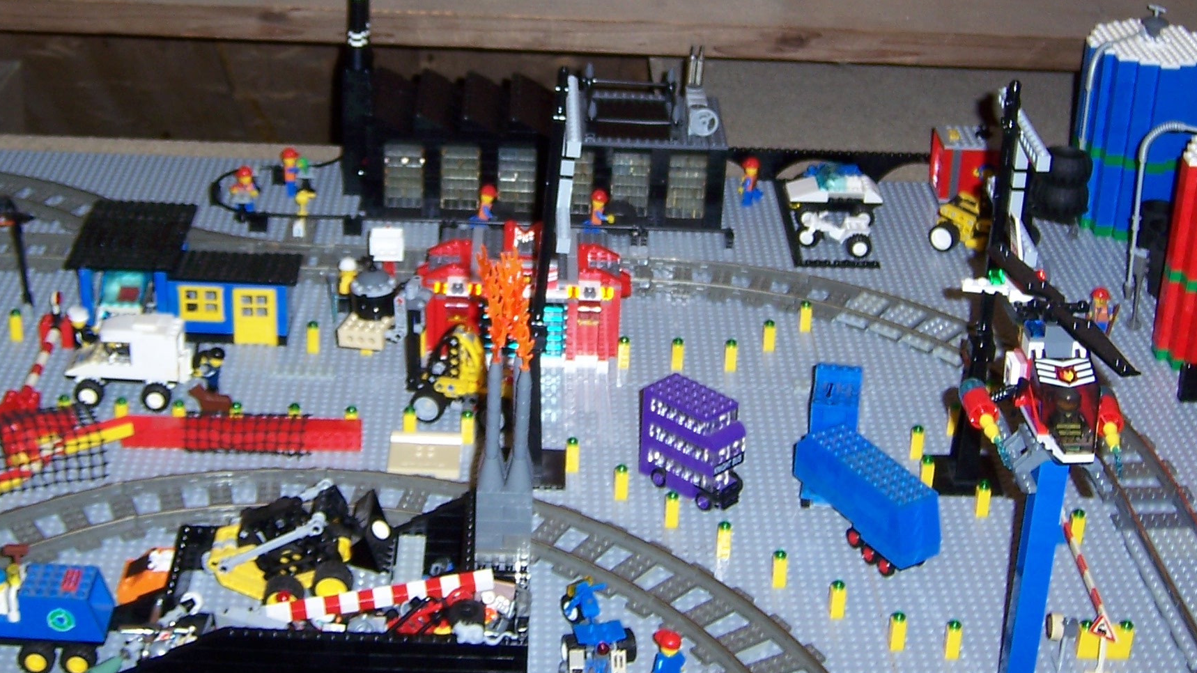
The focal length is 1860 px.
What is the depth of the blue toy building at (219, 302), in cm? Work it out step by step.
Edges: (154, 274), (297, 279)
Physical span ≈ 10.9 cm
Apparent span = √((297 − 154)² + (279 − 274)²) = 143 px
Distance = focal length × physical span ÷ apparent span = 1860 × 10.9 ÷ 143 = 141.8 cm
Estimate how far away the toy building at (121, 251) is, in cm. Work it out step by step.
Edges: (151, 202), (90, 325)
Physical span ≈ 10.7 cm
Apparent span = √((151 − 90)² + (325 − 202)²) = 137 px
Distance = focal length × physical span ÷ apparent span = 1860 × 10.7 ÷ 137 = 145.3 cm
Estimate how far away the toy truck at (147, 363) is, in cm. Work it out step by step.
Edges: (64, 372), (216, 383)
Physical span ≈ 11.0 cm
Apparent span = √((216 − 64)² + (383 − 372)²) = 152 px
Distance = focal length × physical span ÷ apparent span = 1860 × 11.0 ÷ 152 = 134.6 cm
